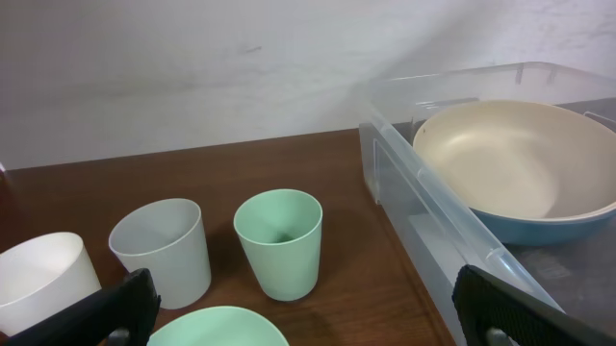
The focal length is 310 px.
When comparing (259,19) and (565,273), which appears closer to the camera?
(565,273)

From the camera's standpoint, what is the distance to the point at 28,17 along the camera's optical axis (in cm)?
49.7

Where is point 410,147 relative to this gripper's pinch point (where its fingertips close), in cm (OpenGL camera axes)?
(8.1, 5.5, -15.4)

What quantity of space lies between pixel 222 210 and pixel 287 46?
31.3cm

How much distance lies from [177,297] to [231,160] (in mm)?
308

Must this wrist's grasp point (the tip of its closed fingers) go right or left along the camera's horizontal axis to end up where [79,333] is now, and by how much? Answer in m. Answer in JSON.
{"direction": "left", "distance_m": 0.047}

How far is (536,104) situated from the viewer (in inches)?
15.10

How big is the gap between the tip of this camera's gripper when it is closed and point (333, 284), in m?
0.223

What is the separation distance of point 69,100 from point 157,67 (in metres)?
0.176

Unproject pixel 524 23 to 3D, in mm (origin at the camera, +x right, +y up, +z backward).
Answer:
(397, 279, -572)

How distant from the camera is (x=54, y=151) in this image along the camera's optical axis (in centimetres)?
60.4

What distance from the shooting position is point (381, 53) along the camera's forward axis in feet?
1.883

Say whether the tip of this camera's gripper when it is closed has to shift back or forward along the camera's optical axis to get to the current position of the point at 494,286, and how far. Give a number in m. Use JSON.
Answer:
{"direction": "back", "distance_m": 0.018}

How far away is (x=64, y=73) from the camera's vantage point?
1.770ft

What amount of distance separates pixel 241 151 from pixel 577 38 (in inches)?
26.82

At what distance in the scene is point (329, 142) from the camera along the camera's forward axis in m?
0.589

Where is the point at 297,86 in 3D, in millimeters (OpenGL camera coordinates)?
(-22, 166, -588)

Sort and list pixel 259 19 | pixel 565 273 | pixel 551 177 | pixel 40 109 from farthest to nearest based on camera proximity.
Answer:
1. pixel 40 109
2. pixel 259 19
3. pixel 551 177
4. pixel 565 273

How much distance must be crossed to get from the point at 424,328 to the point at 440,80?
0.307 metres

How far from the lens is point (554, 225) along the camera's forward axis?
0.264 meters

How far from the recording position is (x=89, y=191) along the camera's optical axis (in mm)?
508

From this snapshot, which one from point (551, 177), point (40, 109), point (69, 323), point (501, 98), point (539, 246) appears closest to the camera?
point (69, 323)

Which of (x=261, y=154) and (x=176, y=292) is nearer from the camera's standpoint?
(x=176, y=292)

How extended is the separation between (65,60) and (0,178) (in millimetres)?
270

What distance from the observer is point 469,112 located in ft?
1.371

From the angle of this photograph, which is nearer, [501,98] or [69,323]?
[69,323]

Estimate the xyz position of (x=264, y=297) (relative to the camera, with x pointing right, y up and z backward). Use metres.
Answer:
(-0.043, -0.118, -0.298)
